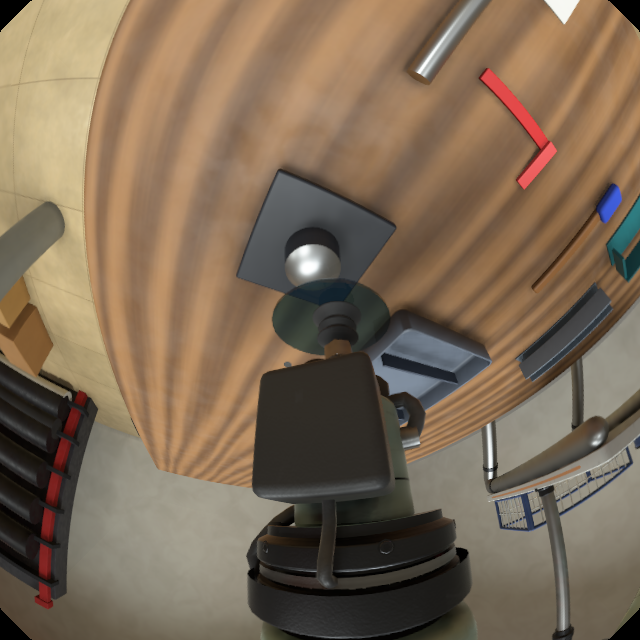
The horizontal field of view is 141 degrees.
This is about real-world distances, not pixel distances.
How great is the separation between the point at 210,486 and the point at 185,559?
47.95 inches

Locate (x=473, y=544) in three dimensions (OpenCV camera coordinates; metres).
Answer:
(2.284, 3.340, 2.334)

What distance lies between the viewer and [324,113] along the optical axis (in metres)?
0.121

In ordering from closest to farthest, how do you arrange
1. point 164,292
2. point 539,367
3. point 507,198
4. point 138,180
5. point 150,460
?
point 138,180
point 507,198
point 164,292
point 539,367
point 150,460

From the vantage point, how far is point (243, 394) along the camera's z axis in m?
0.346

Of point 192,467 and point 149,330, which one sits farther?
point 192,467

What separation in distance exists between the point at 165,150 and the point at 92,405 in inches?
132.52

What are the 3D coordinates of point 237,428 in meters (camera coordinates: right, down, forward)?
(-0.155, 0.204, 0.442)

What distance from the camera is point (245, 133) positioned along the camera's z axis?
0.127 meters

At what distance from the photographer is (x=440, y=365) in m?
0.313

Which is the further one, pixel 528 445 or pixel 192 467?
pixel 528 445

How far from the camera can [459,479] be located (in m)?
3.167

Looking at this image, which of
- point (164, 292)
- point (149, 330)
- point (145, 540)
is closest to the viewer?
point (164, 292)

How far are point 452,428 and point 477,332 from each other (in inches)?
14.83

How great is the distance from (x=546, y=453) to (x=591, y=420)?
157 millimetres

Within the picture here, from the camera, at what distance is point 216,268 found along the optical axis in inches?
7.81

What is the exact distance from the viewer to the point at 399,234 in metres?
0.184

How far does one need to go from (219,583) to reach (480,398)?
13.293 feet

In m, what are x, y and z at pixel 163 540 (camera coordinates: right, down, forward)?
(-2.060, 2.902, 2.081)

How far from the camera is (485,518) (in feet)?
7.963

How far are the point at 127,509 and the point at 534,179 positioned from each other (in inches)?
168.68

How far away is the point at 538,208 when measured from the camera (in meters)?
0.158

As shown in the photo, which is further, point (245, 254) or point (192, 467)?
point (192, 467)
